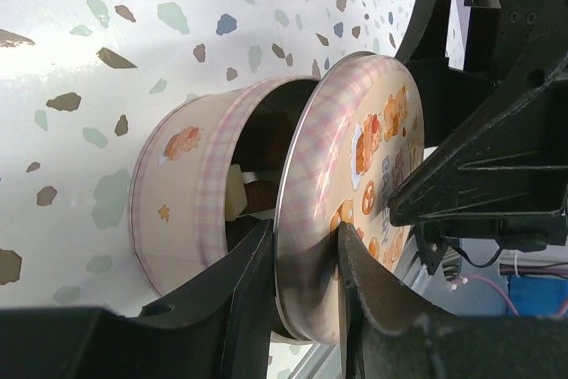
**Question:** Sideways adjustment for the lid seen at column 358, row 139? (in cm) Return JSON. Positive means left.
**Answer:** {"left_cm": -2.0}

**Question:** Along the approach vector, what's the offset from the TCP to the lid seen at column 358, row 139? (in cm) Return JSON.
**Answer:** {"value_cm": 2.4}

